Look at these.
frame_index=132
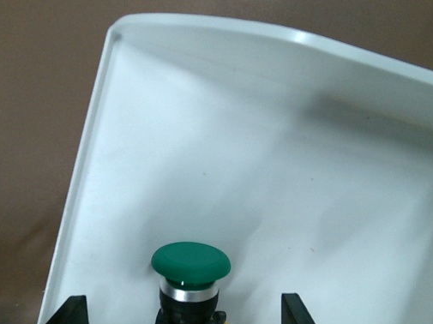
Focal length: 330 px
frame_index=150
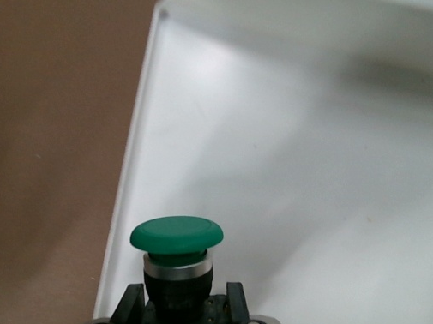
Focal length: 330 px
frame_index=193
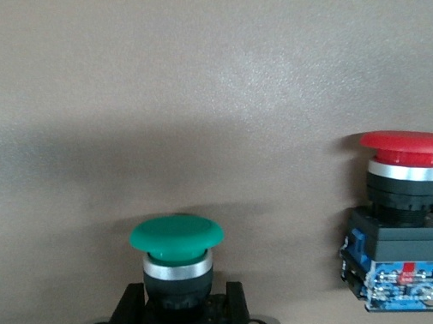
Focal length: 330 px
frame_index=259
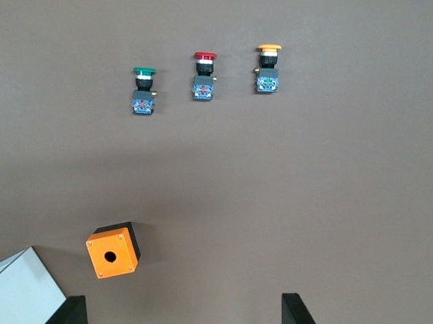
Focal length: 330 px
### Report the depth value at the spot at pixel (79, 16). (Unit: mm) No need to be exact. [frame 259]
Approx. 567 mm.

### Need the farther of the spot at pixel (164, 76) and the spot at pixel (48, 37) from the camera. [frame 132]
The spot at pixel (48, 37).

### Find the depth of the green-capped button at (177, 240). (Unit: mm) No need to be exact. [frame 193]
Approx. 126 mm.

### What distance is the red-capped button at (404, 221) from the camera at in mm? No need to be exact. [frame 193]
Approx. 140 mm.

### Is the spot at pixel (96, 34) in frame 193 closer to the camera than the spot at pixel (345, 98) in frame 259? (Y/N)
Y.

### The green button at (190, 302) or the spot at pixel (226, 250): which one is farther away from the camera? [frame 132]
The spot at pixel (226, 250).

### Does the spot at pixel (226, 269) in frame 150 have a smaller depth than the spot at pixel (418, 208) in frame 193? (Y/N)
N.

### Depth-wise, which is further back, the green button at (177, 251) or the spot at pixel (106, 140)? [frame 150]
The spot at pixel (106, 140).

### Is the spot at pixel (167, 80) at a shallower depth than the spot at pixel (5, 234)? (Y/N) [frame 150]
Y.

